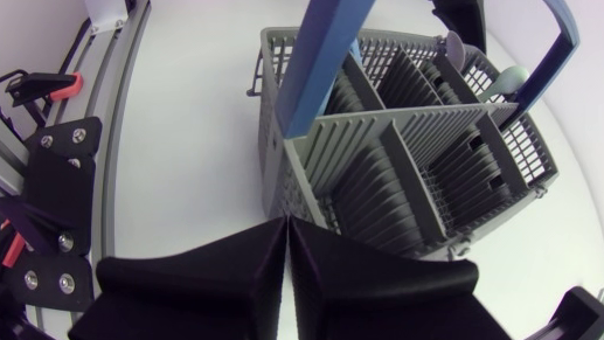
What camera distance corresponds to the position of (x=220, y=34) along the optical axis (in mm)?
317

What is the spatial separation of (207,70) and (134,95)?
0.090 meters

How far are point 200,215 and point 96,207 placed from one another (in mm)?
86

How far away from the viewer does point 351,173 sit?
185 millimetres

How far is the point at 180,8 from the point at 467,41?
414 millimetres

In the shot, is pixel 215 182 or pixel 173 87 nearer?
pixel 215 182

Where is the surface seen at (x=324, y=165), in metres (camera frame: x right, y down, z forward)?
(0.014, -0.003, 0.173)

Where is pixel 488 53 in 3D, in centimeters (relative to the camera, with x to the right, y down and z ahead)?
(46.8, -27.7, 49.0)

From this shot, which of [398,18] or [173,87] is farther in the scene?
[398,18]

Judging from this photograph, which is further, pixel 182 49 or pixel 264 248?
pixel 182 49

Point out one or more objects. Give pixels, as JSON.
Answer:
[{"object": "basket", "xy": [418, 154]}]

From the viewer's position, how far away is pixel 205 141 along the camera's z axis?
0.774 ft

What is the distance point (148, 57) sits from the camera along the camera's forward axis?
27.6 cm

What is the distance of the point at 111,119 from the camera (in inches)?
7.76

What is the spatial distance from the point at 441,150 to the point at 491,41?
0.628 m

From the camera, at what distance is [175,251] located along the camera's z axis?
0.608 feet

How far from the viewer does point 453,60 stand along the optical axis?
0.693 ft

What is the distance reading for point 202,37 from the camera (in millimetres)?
309
